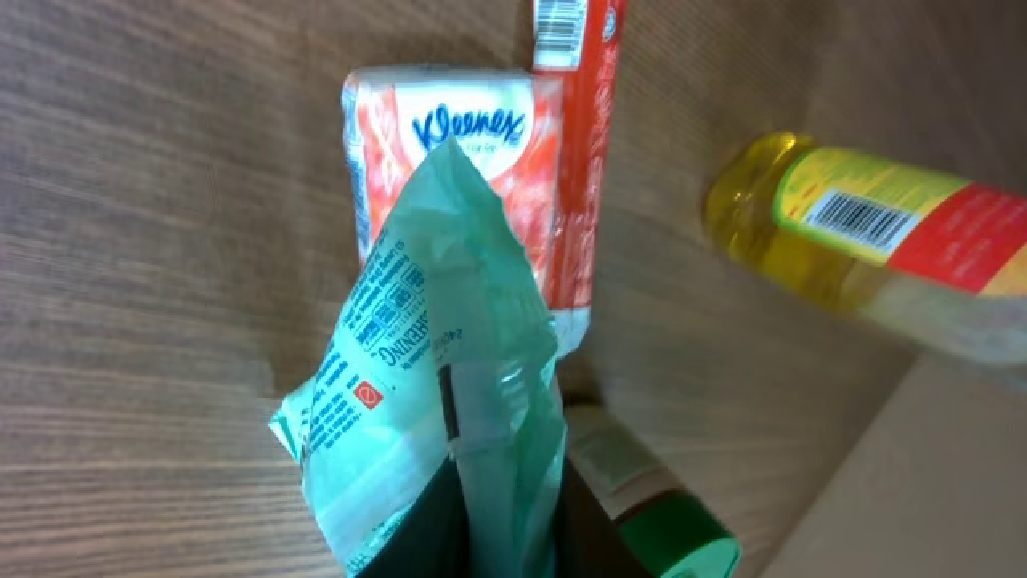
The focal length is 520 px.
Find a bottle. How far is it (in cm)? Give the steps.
Position in the image: (878, 235)
Endpoints: (855, 315), (901, 166)
Span in pixels = √((901 - 855)² + (315 - 166)²) = 156 px
Actual span ≈ 5.4 cm
Depth = focal length × actual span / span in pixels = 520 × 5.4 / 156 = 18.0 cm
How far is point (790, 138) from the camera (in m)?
0.217
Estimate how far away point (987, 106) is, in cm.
31.9
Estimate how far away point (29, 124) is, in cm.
10.8
